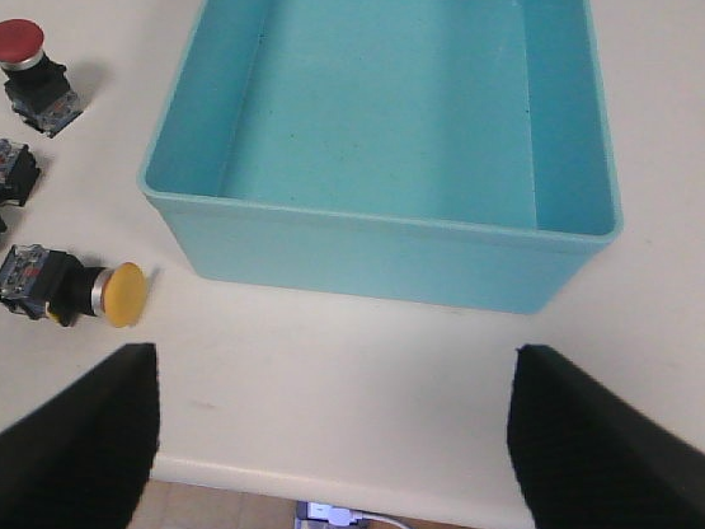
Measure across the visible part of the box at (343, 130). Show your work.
True span ≈ 23.9 cm
Endpoints: (158, 130), (606, 130)
Span in the image = 606 − 158 = 448 px
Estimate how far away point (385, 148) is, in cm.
45.6
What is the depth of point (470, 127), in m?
0.47
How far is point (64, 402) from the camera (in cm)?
9.0
